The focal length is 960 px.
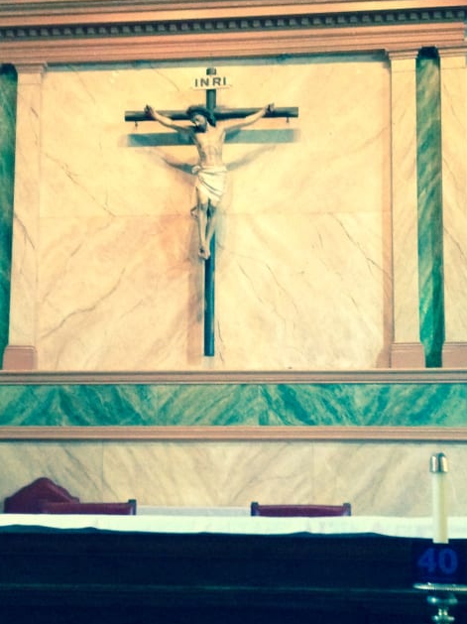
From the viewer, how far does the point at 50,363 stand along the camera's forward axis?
6.45 meters

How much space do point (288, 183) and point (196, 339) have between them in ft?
4.10

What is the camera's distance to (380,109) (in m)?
6.67

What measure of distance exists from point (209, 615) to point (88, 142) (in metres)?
4.61

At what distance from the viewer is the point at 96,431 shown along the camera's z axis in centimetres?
616

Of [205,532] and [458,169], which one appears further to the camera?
[458,169]

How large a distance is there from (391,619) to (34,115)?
16.5 ft

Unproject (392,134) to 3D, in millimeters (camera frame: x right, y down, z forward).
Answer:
(1065, -1188, 6598)

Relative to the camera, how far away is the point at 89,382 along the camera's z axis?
6.28 m

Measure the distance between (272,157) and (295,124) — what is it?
28 cm

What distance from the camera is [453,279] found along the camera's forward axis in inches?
250

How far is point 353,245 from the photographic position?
650 centimetres

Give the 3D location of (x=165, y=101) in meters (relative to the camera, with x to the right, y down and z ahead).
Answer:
(-0.48, -1.46, 6.80)

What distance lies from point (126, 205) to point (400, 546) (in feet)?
14.5

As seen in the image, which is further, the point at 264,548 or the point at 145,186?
the point at 145,186

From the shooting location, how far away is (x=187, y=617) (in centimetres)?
275

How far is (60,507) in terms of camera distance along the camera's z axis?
4.35 metres

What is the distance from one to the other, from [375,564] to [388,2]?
16.1 ft

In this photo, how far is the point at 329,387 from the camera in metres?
6.19

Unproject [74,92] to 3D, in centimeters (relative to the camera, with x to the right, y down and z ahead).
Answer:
(-112, -154, 684)

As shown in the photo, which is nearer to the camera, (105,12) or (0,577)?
(0,577)
